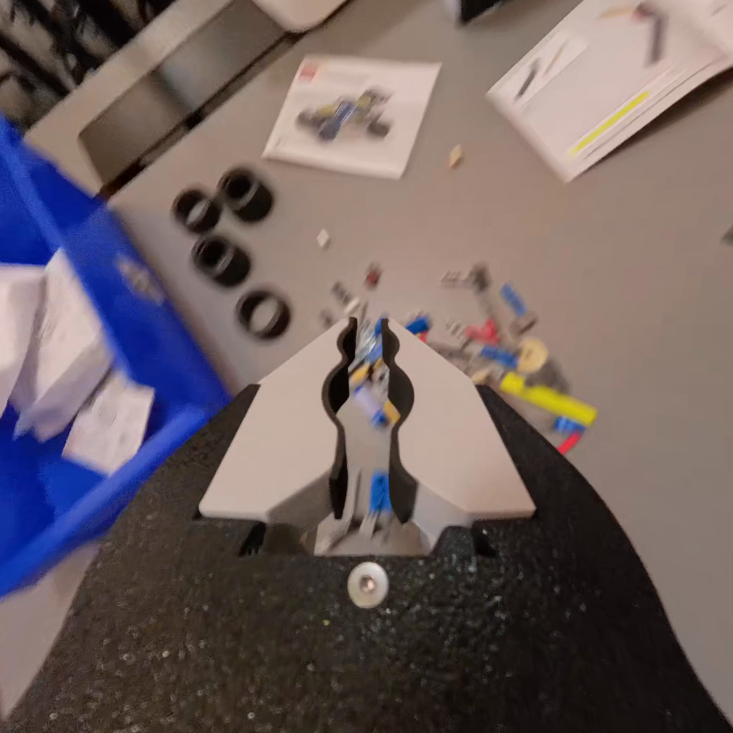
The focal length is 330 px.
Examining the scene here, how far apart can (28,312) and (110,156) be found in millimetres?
194

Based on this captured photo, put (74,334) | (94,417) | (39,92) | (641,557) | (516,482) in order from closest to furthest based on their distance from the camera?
(516,482) → (641,557) → (74,334) → (94,417) → (39,92)

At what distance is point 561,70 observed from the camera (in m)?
0.229

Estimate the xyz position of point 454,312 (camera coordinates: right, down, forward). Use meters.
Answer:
(0.064, -0.040, 0.235)

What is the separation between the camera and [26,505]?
0.904 ft

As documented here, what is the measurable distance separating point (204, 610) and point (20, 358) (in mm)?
329

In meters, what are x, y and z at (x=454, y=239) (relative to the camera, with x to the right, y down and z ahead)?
(0.067, -0.096, 0.243)

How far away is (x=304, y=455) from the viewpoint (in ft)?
0.249

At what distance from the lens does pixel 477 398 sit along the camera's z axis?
92 mm

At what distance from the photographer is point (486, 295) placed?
0.742ft

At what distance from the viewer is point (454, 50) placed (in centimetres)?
27.0

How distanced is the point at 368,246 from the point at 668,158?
0.210m

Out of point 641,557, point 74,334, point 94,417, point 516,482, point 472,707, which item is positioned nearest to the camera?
point 472,707

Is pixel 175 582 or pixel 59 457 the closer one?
pixel 175 582

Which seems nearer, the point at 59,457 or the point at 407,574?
the point at 407,574

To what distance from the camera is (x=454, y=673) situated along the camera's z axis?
4.3cm

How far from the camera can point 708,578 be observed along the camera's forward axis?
0.583ft

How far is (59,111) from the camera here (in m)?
0.386

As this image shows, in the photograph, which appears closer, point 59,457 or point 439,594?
point 439,594

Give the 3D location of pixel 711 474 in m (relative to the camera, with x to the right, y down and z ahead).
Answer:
(0.193, 0.059, 0.184)

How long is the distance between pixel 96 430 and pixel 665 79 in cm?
48.4

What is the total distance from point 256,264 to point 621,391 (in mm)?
283

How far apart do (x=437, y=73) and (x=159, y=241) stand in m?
0.290
